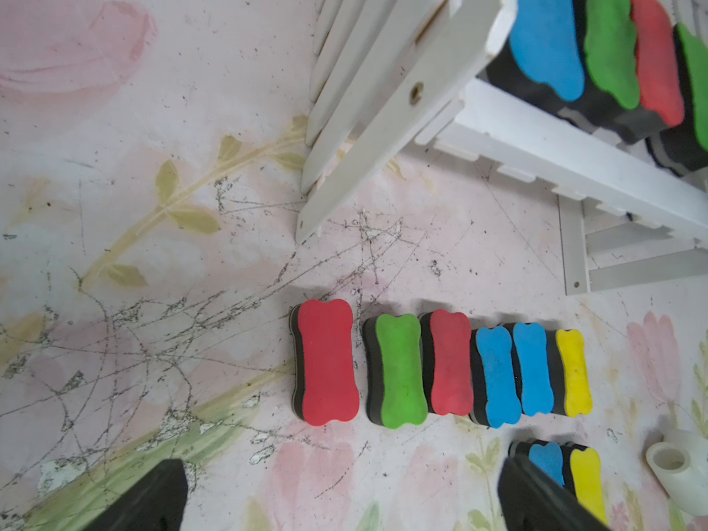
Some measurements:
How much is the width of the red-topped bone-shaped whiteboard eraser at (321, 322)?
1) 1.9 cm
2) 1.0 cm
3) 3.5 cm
3
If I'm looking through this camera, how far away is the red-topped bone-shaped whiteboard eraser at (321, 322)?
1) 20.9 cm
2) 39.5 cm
1
